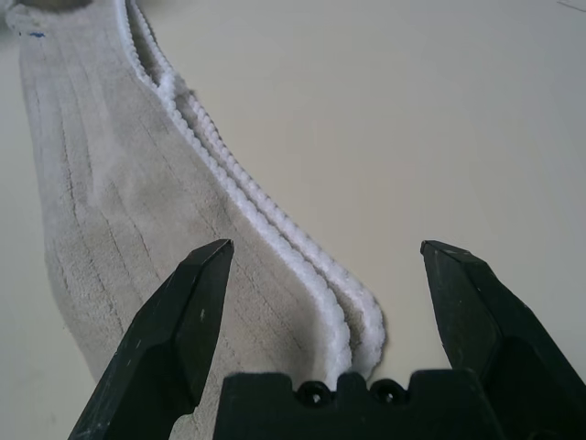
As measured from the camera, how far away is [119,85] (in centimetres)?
27.4

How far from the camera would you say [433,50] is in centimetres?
28.8

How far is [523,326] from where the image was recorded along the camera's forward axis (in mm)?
75

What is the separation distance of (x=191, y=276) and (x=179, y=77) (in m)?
0.24

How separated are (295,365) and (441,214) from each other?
113mm

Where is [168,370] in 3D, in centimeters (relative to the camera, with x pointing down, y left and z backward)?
(3.2, 2.6, -7.9)

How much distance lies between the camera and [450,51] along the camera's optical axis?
286mm

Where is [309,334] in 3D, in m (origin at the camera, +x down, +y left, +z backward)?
(0.050, -0.010, -0.164)

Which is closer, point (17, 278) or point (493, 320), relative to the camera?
point (493, 320)

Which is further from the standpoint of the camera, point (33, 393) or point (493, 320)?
point (33, 393)

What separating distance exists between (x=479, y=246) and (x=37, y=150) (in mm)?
289

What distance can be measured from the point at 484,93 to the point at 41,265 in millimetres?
305

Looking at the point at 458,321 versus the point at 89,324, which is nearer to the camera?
the point at 458,321

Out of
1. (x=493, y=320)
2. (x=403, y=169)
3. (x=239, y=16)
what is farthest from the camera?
(x=239, y=16)

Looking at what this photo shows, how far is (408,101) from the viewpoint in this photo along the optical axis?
25.4cm

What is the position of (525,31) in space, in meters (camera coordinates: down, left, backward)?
(-0.160, -0.197, -0.296)

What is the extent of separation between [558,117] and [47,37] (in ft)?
1.40

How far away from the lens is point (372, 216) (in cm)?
20.1

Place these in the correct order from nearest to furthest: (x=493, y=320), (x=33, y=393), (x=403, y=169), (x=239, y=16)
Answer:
1. (x=493, y=320)
2. (x=33, y=393)
3. (x=403, y=169)
4. (x=239, y=16)

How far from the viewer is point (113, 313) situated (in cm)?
17.9

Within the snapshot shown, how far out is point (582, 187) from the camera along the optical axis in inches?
8.01

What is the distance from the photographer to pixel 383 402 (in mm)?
61
